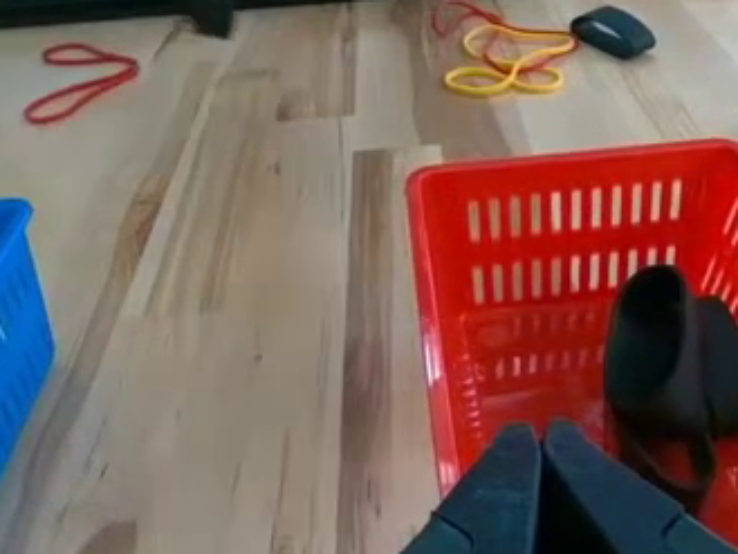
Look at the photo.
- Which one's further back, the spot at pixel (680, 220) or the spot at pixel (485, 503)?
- The spot at pixel (680, 220).
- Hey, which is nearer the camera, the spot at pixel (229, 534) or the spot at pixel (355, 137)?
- The spot at pixel (229, 534).
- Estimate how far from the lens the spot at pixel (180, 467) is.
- Approx. 231 millimetres.
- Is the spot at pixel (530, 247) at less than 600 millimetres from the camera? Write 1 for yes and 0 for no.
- 1
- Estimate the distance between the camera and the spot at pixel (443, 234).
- Approx. 245 millimetres.
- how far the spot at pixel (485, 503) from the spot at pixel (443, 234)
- Approx. 176 millimetres.
